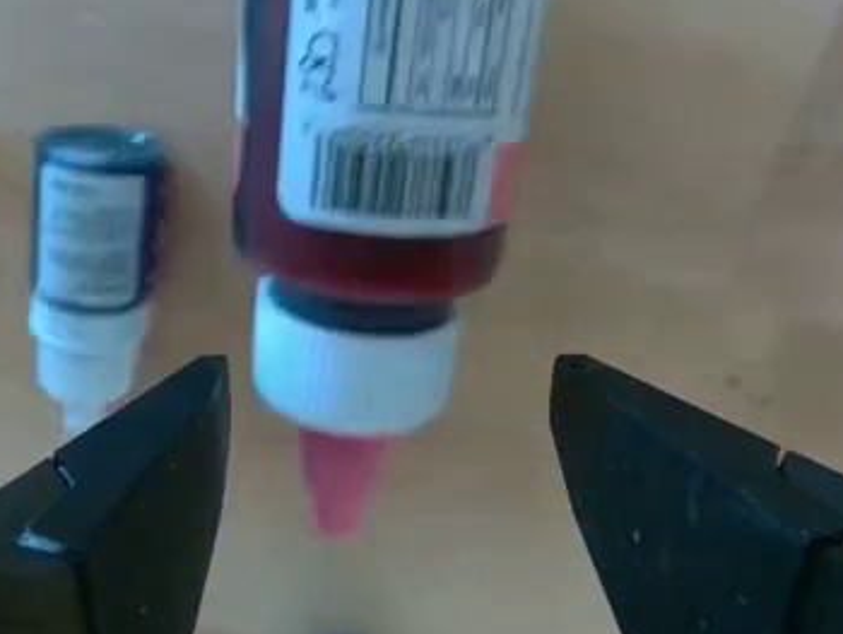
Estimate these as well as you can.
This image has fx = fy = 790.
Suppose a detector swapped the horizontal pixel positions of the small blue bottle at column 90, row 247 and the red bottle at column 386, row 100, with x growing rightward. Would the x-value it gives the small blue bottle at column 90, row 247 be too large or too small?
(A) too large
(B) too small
A
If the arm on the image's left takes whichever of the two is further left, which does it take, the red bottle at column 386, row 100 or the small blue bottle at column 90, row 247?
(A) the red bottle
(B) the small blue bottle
B
